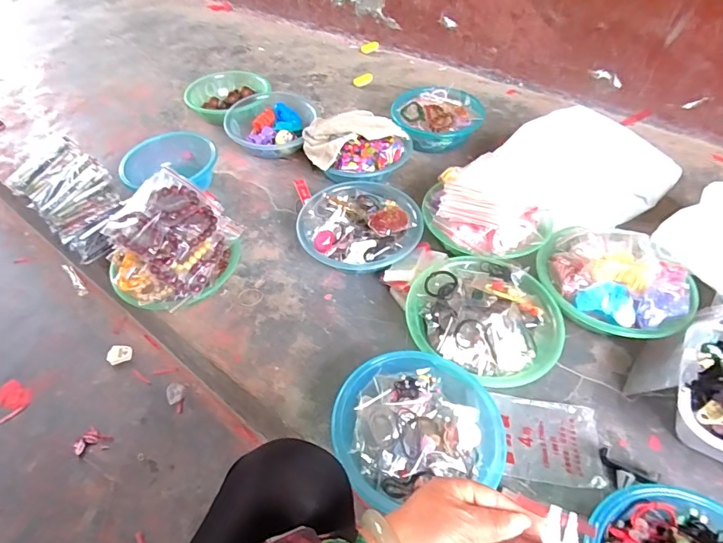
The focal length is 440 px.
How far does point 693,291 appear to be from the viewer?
30.09 inches

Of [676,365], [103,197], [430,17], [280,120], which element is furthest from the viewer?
[430,17]

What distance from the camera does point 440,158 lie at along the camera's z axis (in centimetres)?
112.9

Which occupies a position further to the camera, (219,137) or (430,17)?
(430,17)

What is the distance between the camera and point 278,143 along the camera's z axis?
42.59 inches

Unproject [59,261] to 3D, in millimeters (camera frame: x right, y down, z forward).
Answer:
(-794, -25, 1090)

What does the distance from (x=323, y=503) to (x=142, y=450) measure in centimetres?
58.4

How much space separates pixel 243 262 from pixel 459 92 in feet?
2.37

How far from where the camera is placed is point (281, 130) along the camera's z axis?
1.10 meters

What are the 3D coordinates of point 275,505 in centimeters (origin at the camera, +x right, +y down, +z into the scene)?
(-7.4, 19.8, 37.1)

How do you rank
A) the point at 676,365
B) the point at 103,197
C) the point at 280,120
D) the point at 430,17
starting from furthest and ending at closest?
the point at 430,17 → the point at 280,120 → the point at 103,197 → the point at 676,365

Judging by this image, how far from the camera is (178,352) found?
0.86 metres

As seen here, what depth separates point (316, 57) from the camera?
4.848 feet

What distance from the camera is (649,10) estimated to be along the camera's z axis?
1107 mm

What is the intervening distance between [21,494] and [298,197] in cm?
79.4

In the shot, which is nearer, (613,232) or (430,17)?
(613,232)

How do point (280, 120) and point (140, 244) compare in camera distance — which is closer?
point (140, 244)

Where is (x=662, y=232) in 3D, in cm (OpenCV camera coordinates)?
(56.2, -7.4, 89.6)

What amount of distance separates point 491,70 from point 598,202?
0.62m

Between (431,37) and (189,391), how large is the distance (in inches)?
49.50

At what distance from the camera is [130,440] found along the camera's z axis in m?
0.81

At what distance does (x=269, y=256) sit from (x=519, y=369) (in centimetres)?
50.2

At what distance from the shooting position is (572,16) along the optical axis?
1.21 meters
